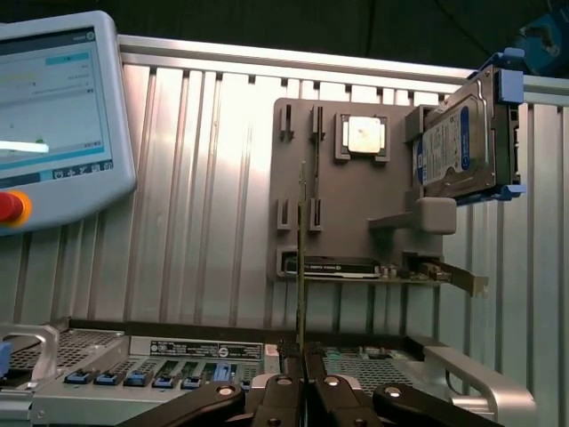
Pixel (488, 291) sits 42 cm from the camera.
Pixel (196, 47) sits 42 cm from the camera.
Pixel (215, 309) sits 40 cm from the camera.
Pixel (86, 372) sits 26 cm from the camera.
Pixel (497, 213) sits 43 cm from the camera.
